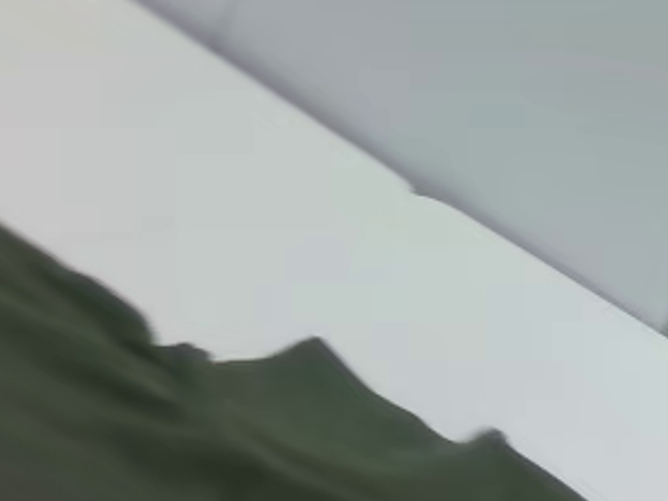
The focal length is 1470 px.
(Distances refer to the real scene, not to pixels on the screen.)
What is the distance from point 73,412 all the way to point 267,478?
0.235 feet

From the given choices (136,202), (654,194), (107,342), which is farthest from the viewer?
(654,194)

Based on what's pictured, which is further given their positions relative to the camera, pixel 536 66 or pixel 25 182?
pixel 536 66

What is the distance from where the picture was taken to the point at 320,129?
0.966 metres

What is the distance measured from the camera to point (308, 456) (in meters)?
0.552

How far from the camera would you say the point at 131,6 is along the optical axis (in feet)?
3.389

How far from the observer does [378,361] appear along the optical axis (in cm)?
67.7

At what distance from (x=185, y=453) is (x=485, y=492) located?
12.6cm

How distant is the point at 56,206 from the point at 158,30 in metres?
0.354

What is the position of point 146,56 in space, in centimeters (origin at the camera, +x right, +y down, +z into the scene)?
(-12.0, -12.5, 94.6)

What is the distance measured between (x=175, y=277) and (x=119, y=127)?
0.557 feet

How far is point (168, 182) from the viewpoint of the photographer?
765mm

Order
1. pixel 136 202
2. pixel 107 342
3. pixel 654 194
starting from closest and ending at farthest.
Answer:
1. pixel 107 342
2. pixel 136 202
3. pixel 654 194

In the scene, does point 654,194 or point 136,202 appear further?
point 654,194

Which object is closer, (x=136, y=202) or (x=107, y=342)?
(x=107, y=342)

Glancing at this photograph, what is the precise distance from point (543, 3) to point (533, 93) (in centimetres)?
5.6

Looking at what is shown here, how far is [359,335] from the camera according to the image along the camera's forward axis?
693 mm

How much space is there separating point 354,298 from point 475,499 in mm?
178

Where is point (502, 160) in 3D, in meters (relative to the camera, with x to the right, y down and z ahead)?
(0.106, -0.057, 0.927)

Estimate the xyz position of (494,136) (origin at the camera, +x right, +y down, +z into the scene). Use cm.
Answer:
(10.2, -7.2, 92.7)

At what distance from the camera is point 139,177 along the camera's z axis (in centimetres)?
75.5

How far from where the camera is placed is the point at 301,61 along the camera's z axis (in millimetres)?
990

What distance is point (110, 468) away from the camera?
50.4 centimetres
